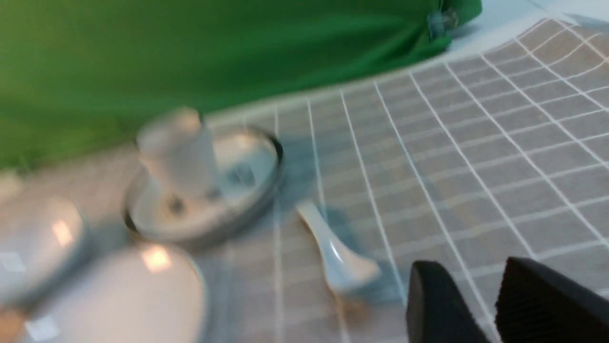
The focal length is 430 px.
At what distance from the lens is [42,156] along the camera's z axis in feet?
2.319

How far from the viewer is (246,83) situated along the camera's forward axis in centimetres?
65.8

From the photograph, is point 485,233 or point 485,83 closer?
point 485,233

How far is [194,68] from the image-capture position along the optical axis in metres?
0.646

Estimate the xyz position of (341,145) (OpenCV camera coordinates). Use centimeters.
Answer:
(3.4, -4.0, 50.8)

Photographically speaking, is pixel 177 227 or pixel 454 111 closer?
pixel 177 227

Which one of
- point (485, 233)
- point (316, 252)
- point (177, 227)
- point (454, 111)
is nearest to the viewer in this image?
point (485, 233)

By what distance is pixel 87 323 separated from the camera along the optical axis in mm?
381

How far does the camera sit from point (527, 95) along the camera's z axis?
19.09 inches

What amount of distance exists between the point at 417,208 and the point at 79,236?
369 mm

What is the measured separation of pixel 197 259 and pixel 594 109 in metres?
0.419

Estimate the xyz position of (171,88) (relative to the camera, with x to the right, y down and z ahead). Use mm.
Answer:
(-215, -138, 659)

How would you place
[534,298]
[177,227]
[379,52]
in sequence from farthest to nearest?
1. [379,52]
2. [177,227]
3. [534,298]

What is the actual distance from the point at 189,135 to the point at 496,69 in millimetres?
388

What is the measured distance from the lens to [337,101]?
60.3 cm

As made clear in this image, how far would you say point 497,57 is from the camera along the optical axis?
1.897ft

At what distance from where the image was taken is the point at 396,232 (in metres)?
0.372

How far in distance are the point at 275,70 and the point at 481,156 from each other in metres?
0.348

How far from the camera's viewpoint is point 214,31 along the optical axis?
620 mm

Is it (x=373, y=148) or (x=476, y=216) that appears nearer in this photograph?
(x=476, y=216)

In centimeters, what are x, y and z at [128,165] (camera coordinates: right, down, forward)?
(-26.2, -2.0, 61.8)

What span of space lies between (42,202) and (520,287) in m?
0.656

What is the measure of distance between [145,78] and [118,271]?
34.4 centimetres
